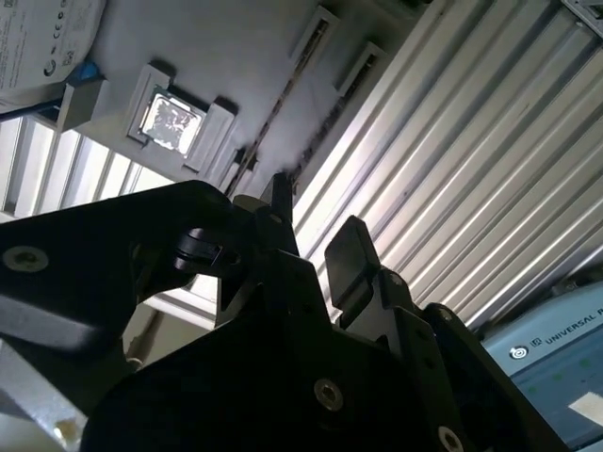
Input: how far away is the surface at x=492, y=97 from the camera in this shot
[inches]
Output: Approx. 10.3 inches
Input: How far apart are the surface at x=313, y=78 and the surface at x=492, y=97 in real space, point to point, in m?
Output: Approx. 0.128 metres
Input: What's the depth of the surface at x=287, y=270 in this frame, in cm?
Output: Approx. 8.9 centimetres
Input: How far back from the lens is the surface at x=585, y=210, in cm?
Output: Approx. 30.6 centimetres
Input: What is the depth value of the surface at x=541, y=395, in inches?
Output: Approx. 14.7 inches
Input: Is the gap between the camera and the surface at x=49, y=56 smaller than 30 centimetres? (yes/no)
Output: Yes
